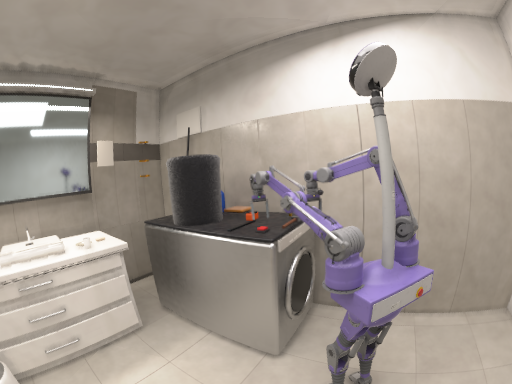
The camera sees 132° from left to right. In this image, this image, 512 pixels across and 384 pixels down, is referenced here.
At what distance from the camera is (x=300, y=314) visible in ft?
4.97

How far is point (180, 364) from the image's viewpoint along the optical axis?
1.22 metres

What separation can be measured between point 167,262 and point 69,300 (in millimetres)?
943

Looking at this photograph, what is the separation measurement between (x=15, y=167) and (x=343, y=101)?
3.13 meters

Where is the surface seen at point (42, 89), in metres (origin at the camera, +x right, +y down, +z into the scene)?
(-2.184, -1.049, 1.340)

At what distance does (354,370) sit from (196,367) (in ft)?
3.60

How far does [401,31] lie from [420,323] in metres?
2.51

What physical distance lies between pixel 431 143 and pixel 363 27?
1167 mm

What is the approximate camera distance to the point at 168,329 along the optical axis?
5.363 ft

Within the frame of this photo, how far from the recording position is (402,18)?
1.22 metres

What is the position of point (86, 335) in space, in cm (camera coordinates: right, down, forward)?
(-133.7, 113.2, 112.7)

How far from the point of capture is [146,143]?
8.829 ft

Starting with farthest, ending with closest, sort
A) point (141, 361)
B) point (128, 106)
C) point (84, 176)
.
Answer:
point (128, 106) → point (84, 176) → point (141, 361)

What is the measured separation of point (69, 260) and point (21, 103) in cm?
171.7

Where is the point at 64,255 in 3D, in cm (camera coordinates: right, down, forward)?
(-141.6, 47.0, 116.5)

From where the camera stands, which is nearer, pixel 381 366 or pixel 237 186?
pixel 381 366

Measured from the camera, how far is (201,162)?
5.465ft

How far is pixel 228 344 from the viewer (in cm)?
147.8

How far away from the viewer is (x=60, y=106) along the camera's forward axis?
1.60 metres

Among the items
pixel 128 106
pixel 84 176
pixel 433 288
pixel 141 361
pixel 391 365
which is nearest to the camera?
pixel 391 365

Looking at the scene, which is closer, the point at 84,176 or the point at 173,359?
the point at 173,359

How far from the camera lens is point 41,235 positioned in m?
1.55

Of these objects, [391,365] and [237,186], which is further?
[237,186]
